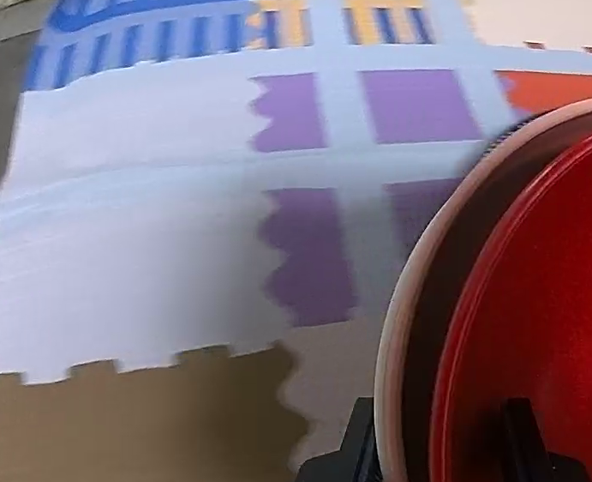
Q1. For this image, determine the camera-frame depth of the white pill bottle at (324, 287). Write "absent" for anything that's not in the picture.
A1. absent

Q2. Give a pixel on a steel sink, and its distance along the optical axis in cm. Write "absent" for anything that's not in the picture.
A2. absent

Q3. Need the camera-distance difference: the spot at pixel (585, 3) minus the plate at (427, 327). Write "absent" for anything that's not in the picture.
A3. Roughly 27.9 centimetres.

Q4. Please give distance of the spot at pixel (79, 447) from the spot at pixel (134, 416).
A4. Roughly 3.0 centimetres.

